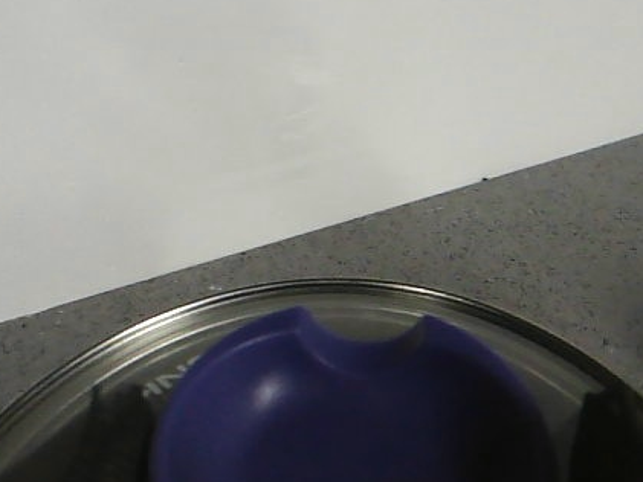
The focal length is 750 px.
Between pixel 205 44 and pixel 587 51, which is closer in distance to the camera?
pixel 205 44

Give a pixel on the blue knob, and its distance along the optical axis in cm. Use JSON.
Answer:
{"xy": [355, 472], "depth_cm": 10.6}

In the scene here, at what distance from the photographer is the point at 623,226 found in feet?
1.523

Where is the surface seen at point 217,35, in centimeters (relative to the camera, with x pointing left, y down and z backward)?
(4.9, -9.7, -35.8)

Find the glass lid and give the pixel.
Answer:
(80,366)

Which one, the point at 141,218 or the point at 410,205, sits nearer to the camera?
the point at 141,218

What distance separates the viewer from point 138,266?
16.46 inches

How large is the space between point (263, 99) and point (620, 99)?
0.276 metres

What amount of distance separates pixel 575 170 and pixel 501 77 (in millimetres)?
98

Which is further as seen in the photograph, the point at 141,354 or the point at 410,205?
the point at 410,205

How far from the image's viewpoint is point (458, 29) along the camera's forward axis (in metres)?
0.419

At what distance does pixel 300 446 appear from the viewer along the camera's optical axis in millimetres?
108

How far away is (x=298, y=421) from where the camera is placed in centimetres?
11.0

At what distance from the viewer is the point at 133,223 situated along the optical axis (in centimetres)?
40.1

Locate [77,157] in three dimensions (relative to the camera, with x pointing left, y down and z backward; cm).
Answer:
(11.5, -3.9, -36.4)

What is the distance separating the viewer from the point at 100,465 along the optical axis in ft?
0.314

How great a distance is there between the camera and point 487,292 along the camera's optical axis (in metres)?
0.419
